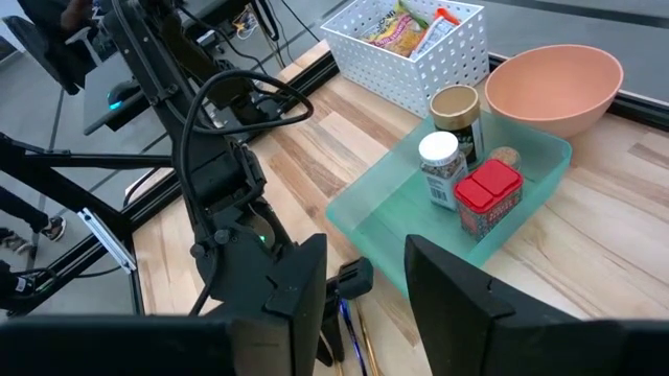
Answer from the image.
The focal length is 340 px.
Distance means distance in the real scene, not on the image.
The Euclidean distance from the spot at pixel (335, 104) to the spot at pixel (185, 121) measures 43 cm.
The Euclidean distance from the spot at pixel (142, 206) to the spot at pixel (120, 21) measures 50 cm.
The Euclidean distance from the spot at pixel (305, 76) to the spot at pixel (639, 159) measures 64 cm.
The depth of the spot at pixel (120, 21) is 35 cm.
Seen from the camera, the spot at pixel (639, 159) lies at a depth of 41 cm.
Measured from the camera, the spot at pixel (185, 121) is 34 cm away.
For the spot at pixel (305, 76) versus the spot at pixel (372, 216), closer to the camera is the spot at pixel (372, 216).
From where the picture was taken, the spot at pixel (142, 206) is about 75 cm away.
